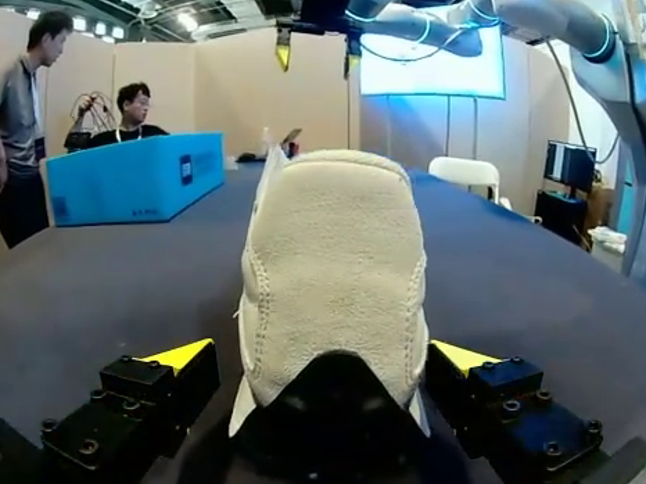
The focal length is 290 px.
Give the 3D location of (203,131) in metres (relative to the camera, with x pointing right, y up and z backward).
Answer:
(-1.130, 1.038, -2.457)

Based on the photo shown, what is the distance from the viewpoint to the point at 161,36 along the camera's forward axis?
350.2cm

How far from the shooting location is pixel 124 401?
54 mm

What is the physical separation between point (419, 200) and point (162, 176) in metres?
0.476

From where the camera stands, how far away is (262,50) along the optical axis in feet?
6.868

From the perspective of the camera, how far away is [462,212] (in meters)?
0.480

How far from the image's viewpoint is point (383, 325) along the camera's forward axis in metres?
0.073

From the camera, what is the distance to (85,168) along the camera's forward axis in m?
0.381

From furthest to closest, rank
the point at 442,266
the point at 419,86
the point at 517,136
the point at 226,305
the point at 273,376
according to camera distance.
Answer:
the point at 517,136, the point at 419,86, the point at 442,266, the point at 226,305, the point at 273,376

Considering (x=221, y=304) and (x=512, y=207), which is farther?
(x=512, y=207)

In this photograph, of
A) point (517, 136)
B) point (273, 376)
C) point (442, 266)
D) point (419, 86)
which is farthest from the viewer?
point (517, 136)

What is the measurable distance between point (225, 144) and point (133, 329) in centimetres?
257.2

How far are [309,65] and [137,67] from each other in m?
1.535

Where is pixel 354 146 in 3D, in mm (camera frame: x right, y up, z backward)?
(253, 773, -2278)

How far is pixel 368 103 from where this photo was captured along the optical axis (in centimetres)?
209.6

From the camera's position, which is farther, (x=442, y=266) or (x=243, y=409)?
(x=442, y=266)

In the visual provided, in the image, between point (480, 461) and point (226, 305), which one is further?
point (226, 305)

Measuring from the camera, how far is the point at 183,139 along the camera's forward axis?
0.479 meters

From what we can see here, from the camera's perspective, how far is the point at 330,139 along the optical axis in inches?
90.29

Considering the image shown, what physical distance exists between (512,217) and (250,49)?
8.267 ft

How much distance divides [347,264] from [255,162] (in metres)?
1.773

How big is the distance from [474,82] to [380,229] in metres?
1.899

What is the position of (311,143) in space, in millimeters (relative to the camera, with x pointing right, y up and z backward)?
(-97, 811, -2325)
